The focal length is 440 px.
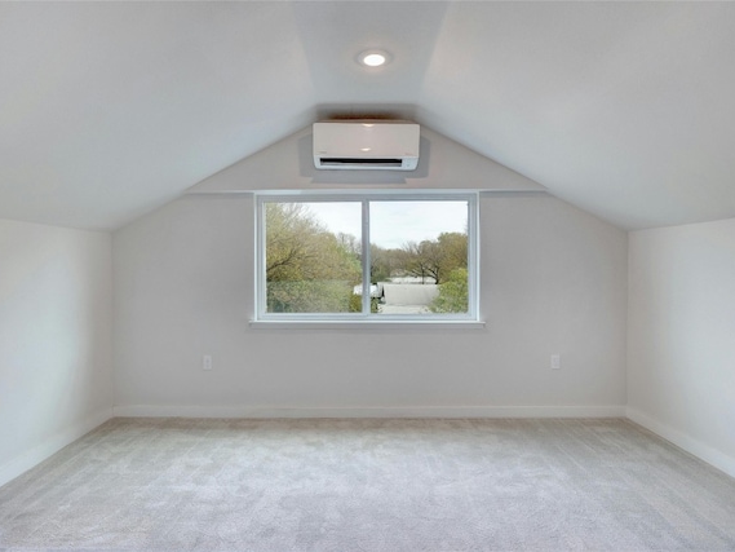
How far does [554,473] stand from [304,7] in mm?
2656

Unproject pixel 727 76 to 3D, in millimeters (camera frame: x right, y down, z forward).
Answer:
(1253, -692, 1558)

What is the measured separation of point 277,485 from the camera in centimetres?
232

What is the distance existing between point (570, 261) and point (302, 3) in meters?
2.69

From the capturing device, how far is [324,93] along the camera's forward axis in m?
2.65

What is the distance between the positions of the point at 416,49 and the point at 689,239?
6.89 ft

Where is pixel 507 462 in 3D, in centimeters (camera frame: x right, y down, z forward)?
(83, 110, 263)

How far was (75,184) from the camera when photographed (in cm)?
241

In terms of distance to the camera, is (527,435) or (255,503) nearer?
(255,503)

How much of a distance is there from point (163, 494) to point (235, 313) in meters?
1.49

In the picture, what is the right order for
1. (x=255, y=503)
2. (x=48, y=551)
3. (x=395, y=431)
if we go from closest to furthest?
(x=48, y=551) → (x=255, y=503) → (x=395, y=431)

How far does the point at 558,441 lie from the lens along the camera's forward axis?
2.95m

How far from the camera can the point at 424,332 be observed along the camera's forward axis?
3.49m

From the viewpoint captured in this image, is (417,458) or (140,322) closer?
(417,458)

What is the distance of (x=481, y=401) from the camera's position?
3466mm

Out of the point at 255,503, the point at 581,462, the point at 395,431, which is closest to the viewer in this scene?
the point at 255,503

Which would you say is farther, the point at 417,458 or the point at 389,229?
the point at 389,229

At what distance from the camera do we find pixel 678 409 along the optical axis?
9.59 feet

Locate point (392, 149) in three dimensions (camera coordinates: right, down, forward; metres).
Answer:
(0.16, -0.85, 2.94)

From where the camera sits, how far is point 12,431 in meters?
2.40

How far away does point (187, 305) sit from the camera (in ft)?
11.3

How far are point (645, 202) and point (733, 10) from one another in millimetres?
1619

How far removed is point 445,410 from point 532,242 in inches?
58.4
